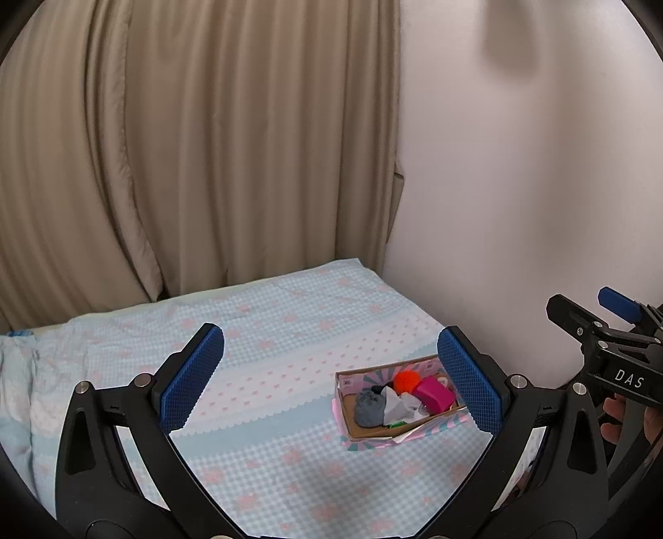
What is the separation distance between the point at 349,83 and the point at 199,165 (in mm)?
653

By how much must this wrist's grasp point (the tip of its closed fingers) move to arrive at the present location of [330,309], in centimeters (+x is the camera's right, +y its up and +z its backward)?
(-0.6, -13.7, -69.5)

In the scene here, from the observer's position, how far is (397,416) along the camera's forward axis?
443mm

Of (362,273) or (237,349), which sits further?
(362,273)

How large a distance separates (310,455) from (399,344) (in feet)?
1.336

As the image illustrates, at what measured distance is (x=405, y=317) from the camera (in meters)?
0.804

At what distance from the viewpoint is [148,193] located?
0.698 meters

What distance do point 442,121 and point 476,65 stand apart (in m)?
0.269

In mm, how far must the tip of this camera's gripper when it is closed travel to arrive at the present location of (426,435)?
493

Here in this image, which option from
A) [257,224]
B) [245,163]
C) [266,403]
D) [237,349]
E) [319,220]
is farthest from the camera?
[319,220]

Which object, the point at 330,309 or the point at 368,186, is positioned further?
the point at 368,186

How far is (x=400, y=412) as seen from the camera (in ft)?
1.463

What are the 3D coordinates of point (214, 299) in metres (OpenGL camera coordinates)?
(-0.409, -0.148, -0.810)

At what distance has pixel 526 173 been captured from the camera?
573mm

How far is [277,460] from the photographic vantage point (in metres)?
0.393

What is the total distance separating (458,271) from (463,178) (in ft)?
1.157

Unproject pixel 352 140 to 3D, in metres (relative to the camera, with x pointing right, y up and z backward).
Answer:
(0.081, 0.492, -1.000)

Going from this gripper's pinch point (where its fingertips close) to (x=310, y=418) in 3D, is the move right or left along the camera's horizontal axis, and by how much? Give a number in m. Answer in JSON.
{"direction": "left", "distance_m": 0.050}

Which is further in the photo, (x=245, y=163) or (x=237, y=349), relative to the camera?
(x=245, y=163)

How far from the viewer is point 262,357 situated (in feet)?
2.099

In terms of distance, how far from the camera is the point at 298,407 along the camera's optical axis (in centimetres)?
51.5

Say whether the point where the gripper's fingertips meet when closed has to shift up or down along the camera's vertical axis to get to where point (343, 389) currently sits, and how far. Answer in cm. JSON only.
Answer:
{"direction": "down", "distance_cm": 25.4}

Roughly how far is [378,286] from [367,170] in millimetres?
504

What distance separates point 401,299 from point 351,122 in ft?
2.405

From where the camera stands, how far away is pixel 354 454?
40.5 cm

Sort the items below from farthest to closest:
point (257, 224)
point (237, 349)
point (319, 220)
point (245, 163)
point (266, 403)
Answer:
1. point (319, 220)
2. point (257, 224)
3. point (245, 163)
4. point (237, 349)
5. point (266, 403)

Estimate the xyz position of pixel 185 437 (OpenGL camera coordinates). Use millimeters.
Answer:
(-336, -410, -401)
